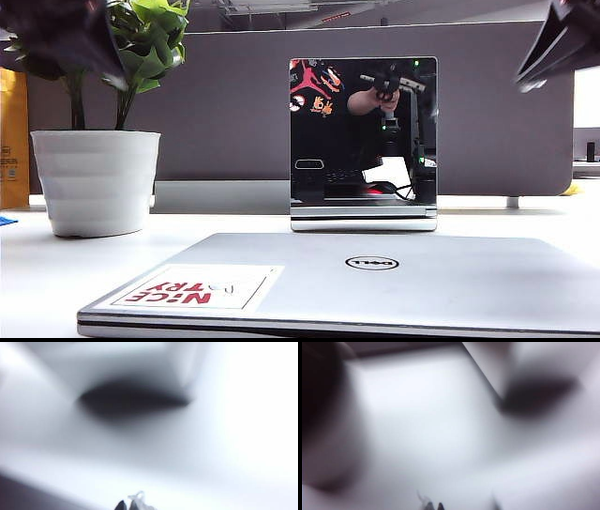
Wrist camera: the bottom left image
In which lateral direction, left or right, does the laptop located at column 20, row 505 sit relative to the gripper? Left
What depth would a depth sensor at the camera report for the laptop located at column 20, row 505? 34.4 cm
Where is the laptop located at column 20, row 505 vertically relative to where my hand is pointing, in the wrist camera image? 21.5 cm down
